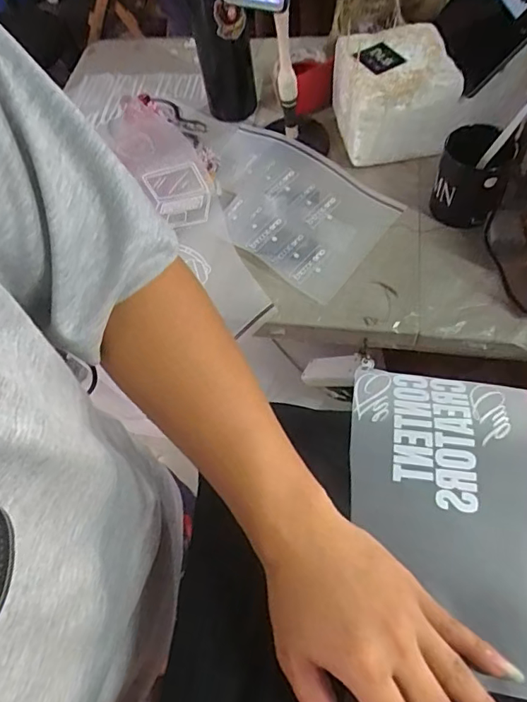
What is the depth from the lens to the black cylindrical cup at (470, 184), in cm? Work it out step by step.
Edges: (485, 124), (457, 228)
Actual size parallel to the image plane ≈ 13.4 cm
Size in pixels = √((485 - 457)² + (228 - 124)²) = 108 px
Focal length ≈ 510 px
Distance = focal length · actual size / size in pixels = 510 · 13.4 / 108 = 63.3 cm
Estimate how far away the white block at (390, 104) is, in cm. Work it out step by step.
Edges: (399, 26), (399, 161)
Actual size parallel to the image plane ≈ 18.6 cm
Size in pixels = 161 - 26 = 135 px
Distance = focal length · actual size / size in pixels = 510 · 18.6 / 135 = 70.3 cm
